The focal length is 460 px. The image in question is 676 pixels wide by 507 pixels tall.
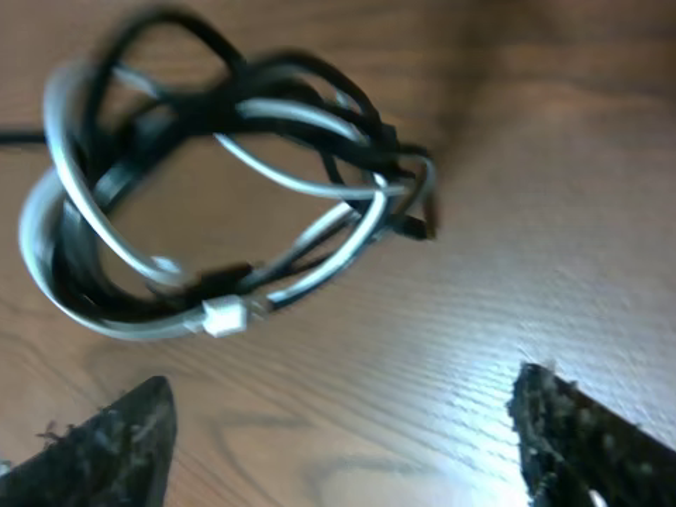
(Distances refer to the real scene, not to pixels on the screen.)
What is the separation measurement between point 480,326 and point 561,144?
0.09 metres

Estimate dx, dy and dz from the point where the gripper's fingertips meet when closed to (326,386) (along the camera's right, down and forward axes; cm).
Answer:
(-0.6, 4.6, 18.3)

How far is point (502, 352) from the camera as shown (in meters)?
0.21

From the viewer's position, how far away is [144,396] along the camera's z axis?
3.26 inches

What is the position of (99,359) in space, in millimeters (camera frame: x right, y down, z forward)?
(-240, 107, 455)

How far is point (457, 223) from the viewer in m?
0.22

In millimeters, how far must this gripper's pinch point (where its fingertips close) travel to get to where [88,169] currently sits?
90

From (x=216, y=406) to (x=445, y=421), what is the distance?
189mm

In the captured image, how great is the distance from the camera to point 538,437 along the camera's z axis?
0.09 meters

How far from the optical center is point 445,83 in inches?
8.47

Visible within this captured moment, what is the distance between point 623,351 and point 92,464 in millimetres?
190

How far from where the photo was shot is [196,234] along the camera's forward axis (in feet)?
1.11

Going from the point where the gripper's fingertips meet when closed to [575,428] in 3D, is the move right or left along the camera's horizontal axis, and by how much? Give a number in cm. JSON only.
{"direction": "right", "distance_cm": 3.9}

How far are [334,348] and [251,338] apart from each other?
7.2cm

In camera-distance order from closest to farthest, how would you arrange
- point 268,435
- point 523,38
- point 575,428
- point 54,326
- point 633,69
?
point 575,428 < point 633,69 < point 523,38 < point 268,435 < point 54,326

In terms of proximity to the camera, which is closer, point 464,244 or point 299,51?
point 464,244

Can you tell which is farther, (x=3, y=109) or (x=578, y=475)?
(x=3, y=109)

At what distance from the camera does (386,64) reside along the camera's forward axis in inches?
9.15

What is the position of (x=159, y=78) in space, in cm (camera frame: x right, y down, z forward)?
(-13.8, -13.6, 35.0)

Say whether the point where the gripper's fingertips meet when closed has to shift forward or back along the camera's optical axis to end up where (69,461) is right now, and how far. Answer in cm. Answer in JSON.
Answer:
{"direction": "back", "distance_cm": 3.3}

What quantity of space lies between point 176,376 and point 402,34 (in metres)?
0.30

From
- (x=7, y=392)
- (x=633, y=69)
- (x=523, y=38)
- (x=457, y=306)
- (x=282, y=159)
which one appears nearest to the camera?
(x=633, y=69)

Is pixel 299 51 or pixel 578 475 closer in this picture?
pixel 578 475

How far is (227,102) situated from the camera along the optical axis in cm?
12.0

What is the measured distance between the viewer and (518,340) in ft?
0.68

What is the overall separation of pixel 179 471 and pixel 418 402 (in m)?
0.25

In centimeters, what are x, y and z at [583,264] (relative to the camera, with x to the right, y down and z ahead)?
(10.1, 0.4, 18.8)
